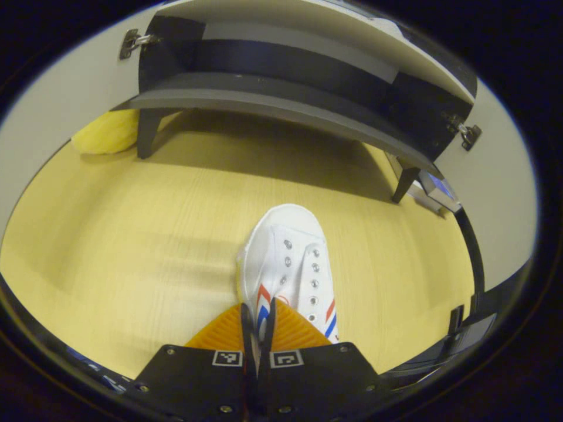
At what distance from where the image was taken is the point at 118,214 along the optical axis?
167 millimetres

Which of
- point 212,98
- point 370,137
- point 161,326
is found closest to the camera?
point 161,326

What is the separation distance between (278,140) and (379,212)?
0.233 m

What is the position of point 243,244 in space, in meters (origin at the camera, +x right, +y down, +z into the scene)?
(-0.040, 0.041, 0.193)

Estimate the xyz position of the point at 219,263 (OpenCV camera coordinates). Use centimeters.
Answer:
(-6.2, 6.1, 17.6)

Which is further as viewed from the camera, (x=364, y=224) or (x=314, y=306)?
(x=364, y=224)

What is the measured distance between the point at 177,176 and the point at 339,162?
28.7 centimetres

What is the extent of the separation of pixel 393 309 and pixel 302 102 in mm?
332

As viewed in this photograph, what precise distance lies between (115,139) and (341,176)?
0.384 metres

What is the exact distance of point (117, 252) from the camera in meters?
0.143

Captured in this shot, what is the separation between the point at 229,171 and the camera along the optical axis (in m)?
0.253

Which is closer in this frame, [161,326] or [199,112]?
[161,326]

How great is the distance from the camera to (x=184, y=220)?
0.192 m

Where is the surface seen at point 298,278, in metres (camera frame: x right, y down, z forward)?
(0.015, 0.064, 0.148)

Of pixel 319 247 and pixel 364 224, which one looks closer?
pixel 319 247

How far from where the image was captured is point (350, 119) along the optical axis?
20.4 centimetres

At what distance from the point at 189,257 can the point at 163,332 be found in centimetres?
9.6

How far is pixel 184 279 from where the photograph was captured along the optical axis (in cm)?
15.5

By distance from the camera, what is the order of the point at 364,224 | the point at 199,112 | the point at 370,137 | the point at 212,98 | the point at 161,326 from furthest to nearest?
the point at 199,112
the point at 364,224
the point at 370,137
the point at 212,98
the point at 161,326

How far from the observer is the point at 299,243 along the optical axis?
169mm

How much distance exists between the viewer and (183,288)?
5.89 inches

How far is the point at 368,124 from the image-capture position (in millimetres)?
219

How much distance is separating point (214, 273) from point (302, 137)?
33.0cm
